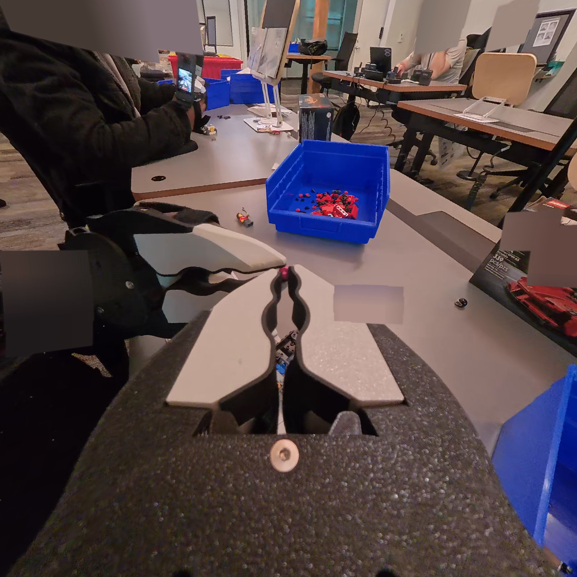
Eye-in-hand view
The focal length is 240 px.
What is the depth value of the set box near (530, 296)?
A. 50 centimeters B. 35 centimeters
B
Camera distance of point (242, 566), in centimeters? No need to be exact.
4 centimeters
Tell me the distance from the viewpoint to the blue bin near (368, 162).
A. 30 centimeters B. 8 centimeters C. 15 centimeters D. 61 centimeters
D
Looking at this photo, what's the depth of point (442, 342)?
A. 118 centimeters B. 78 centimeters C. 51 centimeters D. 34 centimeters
D
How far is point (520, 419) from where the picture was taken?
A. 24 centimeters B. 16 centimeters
A
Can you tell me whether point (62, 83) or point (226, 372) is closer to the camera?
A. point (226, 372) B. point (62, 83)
A
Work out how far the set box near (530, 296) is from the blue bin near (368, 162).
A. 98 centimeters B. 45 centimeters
B
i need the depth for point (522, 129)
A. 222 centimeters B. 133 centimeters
B
